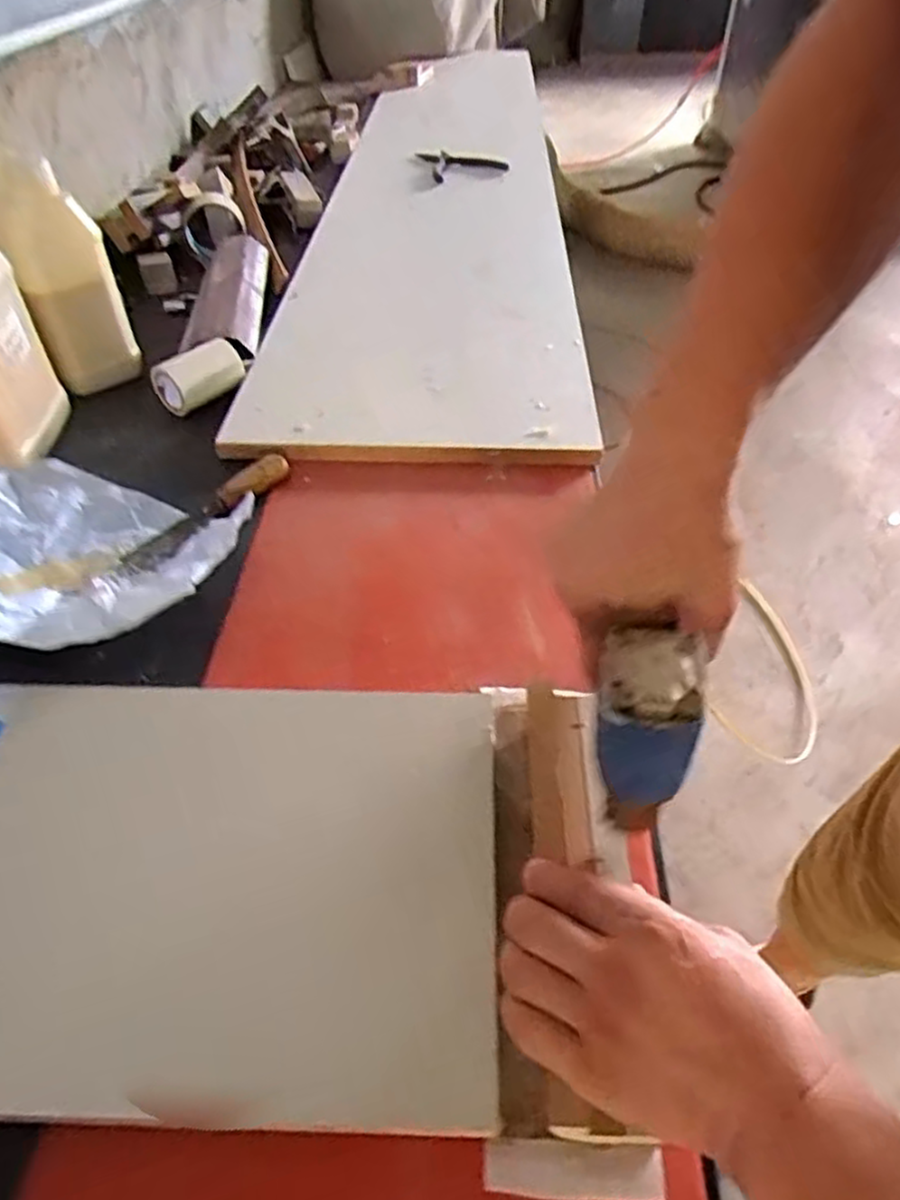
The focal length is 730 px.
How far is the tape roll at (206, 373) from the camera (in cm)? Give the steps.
Edges: (157, 397), (238, 352)
True size ≈ 10.2 cm
Size in the image = sqrt((238 - 157)^2 + (397 - 352)^2) = 93 px
Depth = focal length * true size / size in the image = 730 * 10.2 / 93 = 80.1 cm
